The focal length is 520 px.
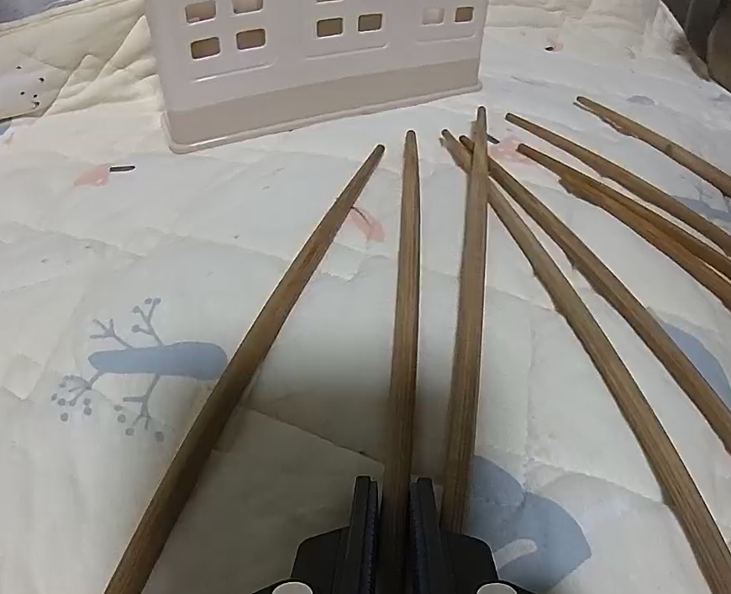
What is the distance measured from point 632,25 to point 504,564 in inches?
21.13

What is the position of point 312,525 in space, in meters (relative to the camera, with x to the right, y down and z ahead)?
(-0.013, 0.055, 0.116)

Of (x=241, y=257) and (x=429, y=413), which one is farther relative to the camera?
(x=241, y=257)

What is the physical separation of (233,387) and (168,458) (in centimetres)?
2.8

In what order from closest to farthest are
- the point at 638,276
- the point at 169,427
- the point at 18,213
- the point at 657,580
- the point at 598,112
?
the point at 657,580, the point at 169,427, the point at 638,276, the point at 18,213, the point at 598,112

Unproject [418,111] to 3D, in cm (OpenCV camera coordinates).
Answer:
(2.9, -10.5, 27.7)

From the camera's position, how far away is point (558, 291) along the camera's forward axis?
0.171 m

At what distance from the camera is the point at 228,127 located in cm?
25.0

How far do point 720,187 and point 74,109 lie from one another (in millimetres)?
377

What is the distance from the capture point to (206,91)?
0.767 feet

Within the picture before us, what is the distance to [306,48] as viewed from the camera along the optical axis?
0.237 metres

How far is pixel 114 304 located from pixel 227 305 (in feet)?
0.143

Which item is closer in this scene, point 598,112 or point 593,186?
point 593,186

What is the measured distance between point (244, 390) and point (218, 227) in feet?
0.269

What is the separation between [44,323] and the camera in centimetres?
16.4

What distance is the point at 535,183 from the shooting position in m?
0.223

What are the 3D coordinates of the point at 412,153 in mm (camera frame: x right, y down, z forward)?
(22, -69, 241)

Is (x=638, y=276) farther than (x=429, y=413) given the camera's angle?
Yes

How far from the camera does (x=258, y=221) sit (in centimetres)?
20.3

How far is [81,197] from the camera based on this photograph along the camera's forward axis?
0.220 meters

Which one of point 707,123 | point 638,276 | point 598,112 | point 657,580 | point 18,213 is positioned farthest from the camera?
point 707,123

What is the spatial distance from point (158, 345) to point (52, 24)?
222 mm

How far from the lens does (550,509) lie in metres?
0.117
